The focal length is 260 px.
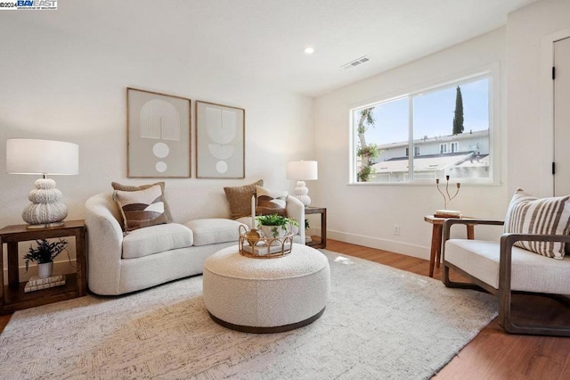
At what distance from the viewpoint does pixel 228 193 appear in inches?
134

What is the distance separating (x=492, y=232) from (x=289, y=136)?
2973 mm

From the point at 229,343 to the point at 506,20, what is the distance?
354cm

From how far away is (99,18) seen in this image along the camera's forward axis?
7.90 feet

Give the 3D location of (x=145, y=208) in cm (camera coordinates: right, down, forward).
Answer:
(-134, 18, 254)

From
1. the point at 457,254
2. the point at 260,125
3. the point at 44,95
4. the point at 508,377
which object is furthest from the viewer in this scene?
the point at 260,125

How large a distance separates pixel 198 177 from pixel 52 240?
63.0 inches

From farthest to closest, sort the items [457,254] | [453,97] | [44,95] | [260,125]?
[260,125] > [453,97] > [44,95] > [457,254]

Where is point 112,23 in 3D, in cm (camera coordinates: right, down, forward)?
(-162, -156, 249)

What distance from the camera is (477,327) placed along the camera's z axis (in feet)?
5.37

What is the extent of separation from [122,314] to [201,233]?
0.92 m

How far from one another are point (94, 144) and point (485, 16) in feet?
13.2

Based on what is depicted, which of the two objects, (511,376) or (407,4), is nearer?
(511,376)

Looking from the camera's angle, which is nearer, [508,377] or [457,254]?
[508,377]

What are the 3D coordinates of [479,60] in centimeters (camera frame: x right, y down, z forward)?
(203, -135, 276)

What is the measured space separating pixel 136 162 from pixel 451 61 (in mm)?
3759

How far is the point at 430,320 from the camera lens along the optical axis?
5.65ft

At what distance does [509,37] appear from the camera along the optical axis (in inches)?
93.5

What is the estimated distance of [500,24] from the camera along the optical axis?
8.34 feet

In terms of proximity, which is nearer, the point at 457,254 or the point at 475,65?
the point at 457,254

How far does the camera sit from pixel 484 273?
1.76 meters

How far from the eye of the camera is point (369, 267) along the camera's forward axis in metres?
2.83

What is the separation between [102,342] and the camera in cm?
148
